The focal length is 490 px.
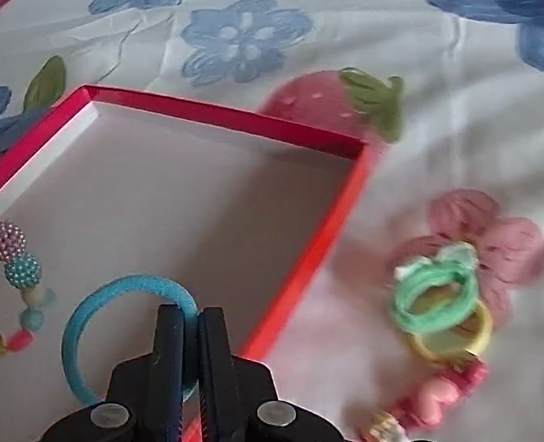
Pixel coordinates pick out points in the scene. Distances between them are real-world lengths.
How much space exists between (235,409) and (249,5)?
38.8 cm

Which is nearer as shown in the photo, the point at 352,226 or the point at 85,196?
the point at 352,226

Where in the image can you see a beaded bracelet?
[9, 284]

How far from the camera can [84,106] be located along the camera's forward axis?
0.325m

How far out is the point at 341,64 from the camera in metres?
0.337

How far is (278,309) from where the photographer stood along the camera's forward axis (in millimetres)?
187

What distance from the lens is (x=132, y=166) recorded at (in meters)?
0.292

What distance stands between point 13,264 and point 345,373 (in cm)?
13.9

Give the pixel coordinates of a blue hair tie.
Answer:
[95, 324]

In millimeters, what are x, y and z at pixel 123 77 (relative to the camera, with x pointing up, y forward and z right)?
(125, 394, -126)

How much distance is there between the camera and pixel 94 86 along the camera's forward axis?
1.034ft

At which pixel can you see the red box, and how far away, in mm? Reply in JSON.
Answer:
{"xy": [340, 197], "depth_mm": 215}

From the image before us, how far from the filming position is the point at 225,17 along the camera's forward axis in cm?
39.3

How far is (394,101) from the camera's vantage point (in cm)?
30.4

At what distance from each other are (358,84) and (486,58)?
0.099m

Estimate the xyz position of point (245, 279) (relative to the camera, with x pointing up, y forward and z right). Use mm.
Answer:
(-27, 227, -12)

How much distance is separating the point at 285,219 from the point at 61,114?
18.1 centimetres

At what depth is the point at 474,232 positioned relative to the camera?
0.772ft

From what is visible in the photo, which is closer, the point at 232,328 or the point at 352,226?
the point at 232,328

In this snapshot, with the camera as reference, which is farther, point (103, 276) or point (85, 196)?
point (85, 196)
